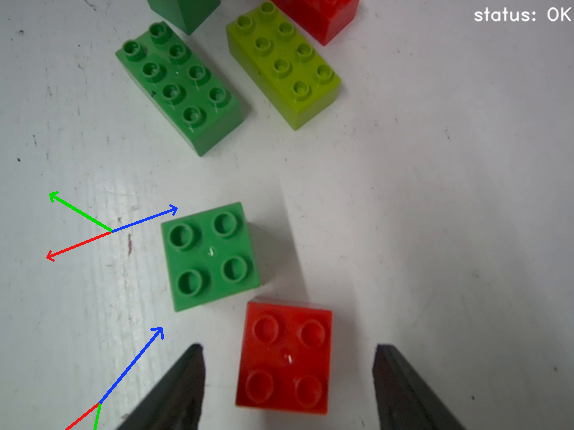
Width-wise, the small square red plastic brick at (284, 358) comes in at 3.5 centimeters.
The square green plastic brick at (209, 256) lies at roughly 10.7 centimeters from the camera.
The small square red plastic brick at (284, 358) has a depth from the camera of 11.2 centimeters.
